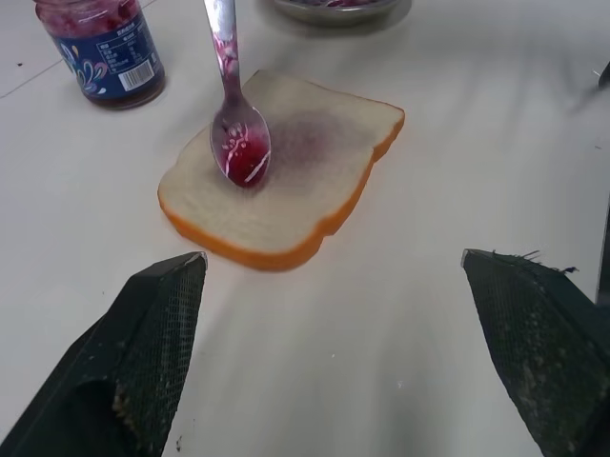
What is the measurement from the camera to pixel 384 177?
21.3 cm

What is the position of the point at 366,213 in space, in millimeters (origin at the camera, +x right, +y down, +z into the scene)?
(32, -9, 200)

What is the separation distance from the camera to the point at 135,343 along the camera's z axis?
2.43 inches

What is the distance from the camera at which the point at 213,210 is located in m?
0.19

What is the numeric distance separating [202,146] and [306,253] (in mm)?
91

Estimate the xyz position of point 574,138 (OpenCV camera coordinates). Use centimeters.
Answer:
(16.1, -5.5, 22.5)

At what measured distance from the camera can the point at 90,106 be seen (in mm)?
262

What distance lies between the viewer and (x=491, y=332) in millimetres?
86

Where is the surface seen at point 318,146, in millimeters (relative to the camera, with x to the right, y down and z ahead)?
(8, -48, 217)

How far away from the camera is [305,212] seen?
188 mm

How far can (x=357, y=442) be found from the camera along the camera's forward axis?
0.453 feet

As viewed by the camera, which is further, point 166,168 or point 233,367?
point 166,168

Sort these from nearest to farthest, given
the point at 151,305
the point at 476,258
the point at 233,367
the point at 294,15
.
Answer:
the point at 151,305
the point at 476,258
the point at 233,367
the point at 294,15

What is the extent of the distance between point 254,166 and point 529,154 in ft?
0.52

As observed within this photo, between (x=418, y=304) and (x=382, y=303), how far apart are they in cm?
1.6

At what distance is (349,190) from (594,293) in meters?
0.12

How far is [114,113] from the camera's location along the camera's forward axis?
0.26m

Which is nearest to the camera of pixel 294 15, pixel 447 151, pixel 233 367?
pixel 233 367

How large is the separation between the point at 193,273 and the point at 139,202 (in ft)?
0.45

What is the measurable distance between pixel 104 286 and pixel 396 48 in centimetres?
25.9

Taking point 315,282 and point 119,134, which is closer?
point 315,282

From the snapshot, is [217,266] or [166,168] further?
[166,168]

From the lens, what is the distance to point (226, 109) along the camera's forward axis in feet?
0.58
